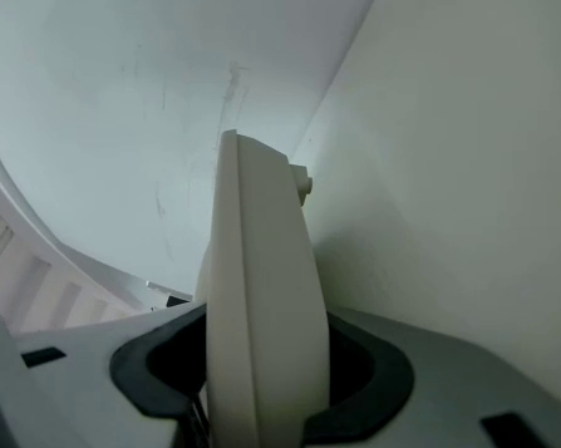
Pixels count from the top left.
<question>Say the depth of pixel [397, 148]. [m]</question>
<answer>0.112 meters</answer>
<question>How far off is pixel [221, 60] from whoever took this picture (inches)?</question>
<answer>8.5 inches</answer>
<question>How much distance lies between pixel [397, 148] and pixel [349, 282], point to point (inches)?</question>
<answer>3.7 inches</answer>
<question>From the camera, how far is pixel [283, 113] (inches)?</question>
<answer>11.2 inches</answer>
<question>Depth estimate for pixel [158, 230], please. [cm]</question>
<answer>60.6 centimeters</answer>
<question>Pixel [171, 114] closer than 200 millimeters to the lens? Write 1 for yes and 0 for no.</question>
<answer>0</answer>
